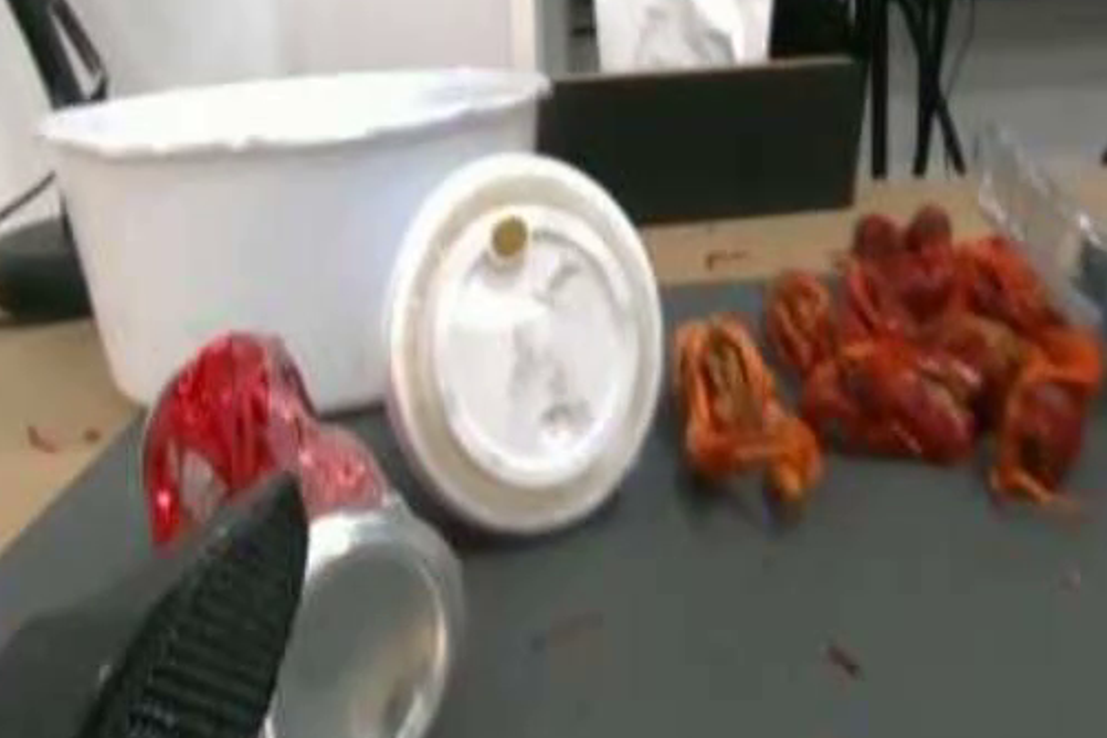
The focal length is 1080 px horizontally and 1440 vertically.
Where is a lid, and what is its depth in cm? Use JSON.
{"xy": [526, 317], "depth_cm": 33.2}
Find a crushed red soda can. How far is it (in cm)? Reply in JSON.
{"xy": [233, 423], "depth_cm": 29.1}
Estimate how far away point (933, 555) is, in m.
0.324
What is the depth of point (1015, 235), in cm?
49.5
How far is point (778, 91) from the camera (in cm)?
72.5
